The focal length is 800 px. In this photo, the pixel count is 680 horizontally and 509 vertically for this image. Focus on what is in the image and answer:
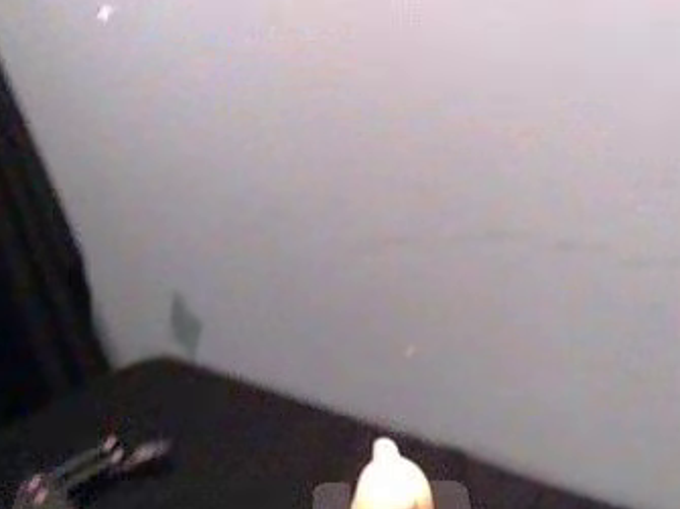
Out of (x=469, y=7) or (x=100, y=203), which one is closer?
(x=469, y=7)

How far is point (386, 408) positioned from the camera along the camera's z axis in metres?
0.649

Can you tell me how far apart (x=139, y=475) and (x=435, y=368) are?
242 millimetres

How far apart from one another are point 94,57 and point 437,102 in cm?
41.9

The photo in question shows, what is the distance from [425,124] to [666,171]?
0.156 meters

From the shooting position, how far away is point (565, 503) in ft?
1.677

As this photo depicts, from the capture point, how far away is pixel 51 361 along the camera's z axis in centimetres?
97.6

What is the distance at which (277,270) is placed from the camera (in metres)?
0.687

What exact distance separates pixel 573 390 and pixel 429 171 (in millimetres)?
165

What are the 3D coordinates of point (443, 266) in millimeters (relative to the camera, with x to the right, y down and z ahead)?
(70, 8, 539)

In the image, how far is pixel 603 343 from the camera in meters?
0.468

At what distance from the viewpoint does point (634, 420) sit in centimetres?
47.4

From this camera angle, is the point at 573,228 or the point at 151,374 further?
the point at 151,374

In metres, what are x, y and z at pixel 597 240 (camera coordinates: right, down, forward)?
(0.144, -0.008, 0.442)

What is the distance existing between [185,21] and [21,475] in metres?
0.439

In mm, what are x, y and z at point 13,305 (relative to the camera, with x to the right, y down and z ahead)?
(-387, 60, 952)

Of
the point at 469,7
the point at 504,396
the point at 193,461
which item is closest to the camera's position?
the point at 469,7

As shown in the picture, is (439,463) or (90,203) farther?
(90,203)

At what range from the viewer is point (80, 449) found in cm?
75.6

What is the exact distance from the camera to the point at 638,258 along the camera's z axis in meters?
0.428

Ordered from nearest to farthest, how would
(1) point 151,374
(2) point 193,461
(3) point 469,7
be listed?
(3) point 469,7 < (2) point 193,461 < (1) point 151,374

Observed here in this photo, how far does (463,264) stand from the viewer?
20.68 inches

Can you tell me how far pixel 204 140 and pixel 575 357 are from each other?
36.7 cm
